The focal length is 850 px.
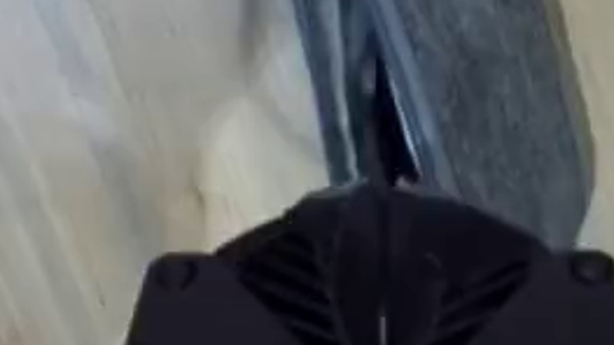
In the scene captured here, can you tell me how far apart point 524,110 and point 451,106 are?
0.040 m

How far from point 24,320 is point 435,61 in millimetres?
270

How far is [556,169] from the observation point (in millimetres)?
276

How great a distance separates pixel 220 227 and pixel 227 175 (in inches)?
0.96

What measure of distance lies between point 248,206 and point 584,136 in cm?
14.2

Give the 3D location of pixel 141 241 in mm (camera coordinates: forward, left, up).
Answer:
(384, 72, -30)

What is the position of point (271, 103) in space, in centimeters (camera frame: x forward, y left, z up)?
(34.5, 1.4, 2.8)

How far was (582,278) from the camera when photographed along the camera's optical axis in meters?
0.143

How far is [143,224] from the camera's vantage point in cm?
38.1

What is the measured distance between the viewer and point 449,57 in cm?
23.2

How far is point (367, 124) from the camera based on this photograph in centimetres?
23.6

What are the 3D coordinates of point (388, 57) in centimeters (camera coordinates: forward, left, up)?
(22.1, -2.2, 3.0)

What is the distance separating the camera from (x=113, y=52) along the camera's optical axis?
0.353m

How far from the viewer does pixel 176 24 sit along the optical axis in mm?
342

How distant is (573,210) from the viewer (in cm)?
29.0

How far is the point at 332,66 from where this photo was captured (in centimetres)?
23.4
